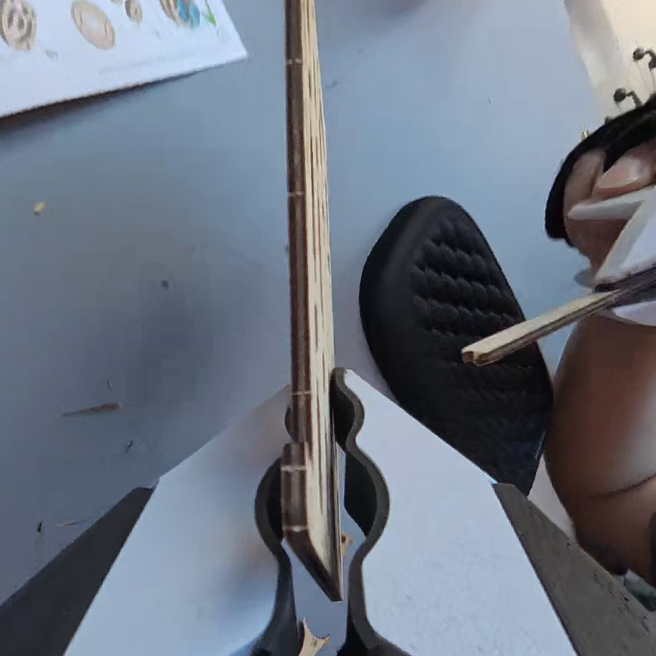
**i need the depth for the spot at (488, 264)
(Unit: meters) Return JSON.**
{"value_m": 0.348}

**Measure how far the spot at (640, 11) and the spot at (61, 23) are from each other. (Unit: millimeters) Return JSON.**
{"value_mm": 5051}

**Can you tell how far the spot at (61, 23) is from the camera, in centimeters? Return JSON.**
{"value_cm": 19.6}

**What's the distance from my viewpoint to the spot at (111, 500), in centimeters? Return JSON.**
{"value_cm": 17.3}

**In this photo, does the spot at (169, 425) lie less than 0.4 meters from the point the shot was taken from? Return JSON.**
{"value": true}

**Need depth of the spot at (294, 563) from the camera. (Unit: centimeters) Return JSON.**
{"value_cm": 21.6}

